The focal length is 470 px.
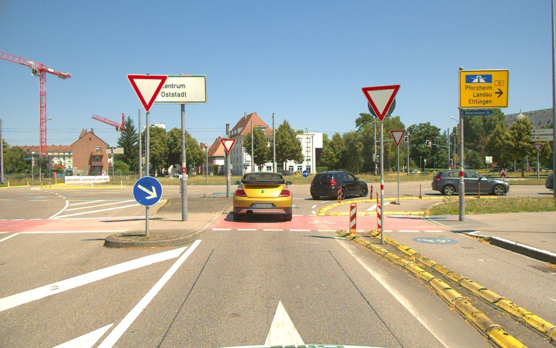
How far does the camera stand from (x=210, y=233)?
11248mm

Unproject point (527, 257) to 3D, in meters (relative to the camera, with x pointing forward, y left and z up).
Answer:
(8.58, -4.49, -1.51)

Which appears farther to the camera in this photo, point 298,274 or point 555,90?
point 555,90

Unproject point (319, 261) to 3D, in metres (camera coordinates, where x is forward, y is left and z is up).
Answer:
(7.98, -0.63, -1.47)

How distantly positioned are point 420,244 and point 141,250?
5738mm

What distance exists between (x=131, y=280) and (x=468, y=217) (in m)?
12.2

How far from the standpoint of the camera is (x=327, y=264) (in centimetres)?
773

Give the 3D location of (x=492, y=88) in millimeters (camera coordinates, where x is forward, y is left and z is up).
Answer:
(14164, -6359, 2380)

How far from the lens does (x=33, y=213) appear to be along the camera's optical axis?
20.0 meters

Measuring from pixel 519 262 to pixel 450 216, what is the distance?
25.2 ft

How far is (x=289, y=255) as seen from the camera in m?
8.52

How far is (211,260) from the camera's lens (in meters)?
7.94

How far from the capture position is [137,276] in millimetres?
6721

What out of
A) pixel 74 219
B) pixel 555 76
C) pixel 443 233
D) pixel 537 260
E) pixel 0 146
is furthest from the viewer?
pixel 0 146

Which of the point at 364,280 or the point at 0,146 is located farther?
the point at 0,146

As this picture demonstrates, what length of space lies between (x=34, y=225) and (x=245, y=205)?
23.2 ft

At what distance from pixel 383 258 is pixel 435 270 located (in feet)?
4.15

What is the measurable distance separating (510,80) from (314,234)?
25.8 ft

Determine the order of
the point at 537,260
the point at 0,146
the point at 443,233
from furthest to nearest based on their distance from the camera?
the point at 0,146 > the point at 443,233 > the point at 537,260

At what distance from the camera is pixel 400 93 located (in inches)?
392

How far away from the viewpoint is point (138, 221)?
14818 mm

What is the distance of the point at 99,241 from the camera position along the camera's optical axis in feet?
34.0
